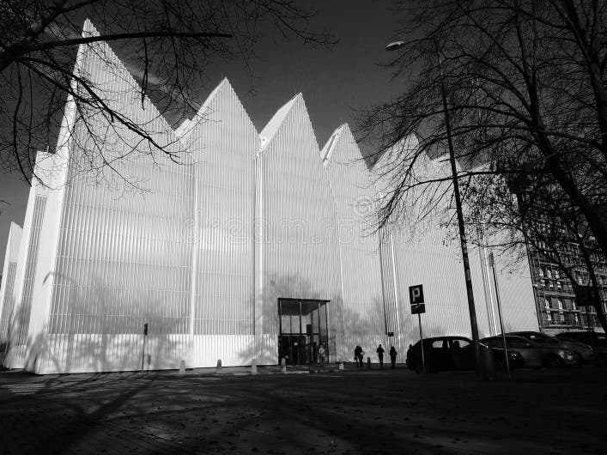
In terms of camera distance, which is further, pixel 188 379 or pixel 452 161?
pixel 188 379

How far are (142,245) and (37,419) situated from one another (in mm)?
23695

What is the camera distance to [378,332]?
4083 cm

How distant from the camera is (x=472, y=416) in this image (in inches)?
277

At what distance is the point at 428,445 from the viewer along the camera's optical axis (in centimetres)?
511

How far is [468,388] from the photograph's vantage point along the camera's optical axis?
38.8 ft

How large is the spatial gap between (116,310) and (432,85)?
2426 cm

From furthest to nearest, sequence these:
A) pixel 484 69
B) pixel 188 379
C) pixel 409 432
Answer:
pixel 188 379 > pixel 484 69 > pixel 409 432

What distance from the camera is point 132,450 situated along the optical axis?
5510 mm

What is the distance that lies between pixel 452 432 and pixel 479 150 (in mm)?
8310

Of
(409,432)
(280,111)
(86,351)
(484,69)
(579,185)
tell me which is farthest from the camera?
(280,111)

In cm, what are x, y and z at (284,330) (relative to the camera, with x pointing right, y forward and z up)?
(-163, 4229, -893)

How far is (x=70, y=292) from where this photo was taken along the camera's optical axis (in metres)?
28.2

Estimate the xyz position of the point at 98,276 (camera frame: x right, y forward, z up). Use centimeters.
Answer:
(-1236, 2934, -292)

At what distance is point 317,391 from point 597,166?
8.83 metres

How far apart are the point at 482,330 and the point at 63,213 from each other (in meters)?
39.1

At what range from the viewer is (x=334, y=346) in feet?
125

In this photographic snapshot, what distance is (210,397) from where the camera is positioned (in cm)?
1149

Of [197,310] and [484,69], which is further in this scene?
[197,310]

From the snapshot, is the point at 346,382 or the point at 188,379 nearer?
the point at 346,382

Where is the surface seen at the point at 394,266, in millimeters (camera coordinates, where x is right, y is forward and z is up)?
(8093, 42869, -3465)

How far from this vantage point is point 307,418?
745cm

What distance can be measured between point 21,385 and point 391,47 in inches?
713
